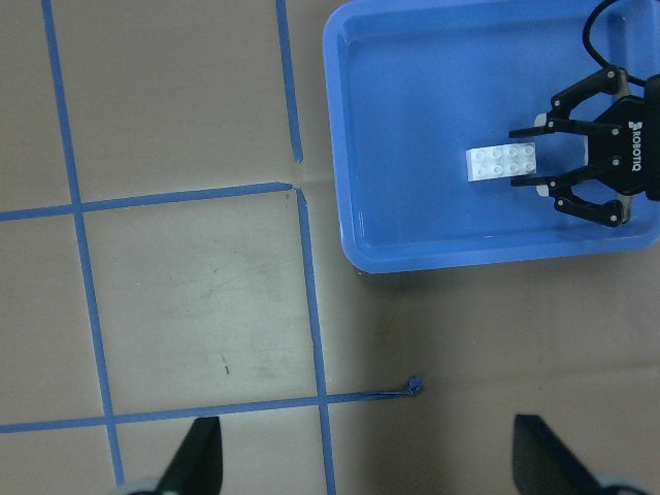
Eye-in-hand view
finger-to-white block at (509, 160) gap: 40 centimeters
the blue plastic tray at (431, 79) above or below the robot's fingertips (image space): above
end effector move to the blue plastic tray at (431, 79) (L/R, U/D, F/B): right by 9 centimeters, up by 19 centimeters, forward by 36 centimeters
